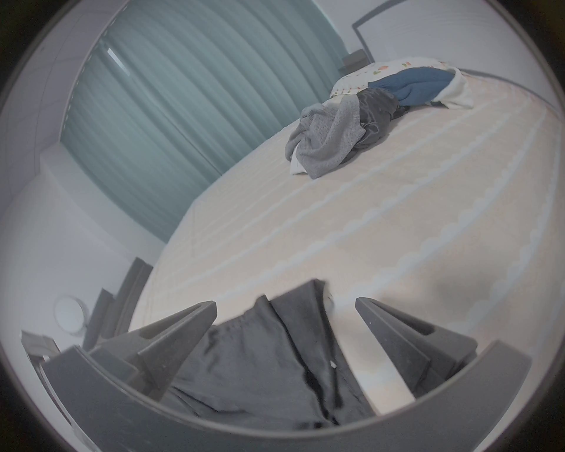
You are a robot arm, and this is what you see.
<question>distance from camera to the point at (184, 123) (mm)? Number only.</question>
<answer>1136</answer>
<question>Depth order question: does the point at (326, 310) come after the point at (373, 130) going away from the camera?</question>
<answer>No.</answer>
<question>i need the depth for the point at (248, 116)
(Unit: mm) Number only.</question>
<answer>1175</answer>
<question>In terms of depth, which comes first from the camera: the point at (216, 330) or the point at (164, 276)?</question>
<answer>point at (216, 330)</answer>
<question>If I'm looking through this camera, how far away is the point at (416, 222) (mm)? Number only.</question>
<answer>136</answer>
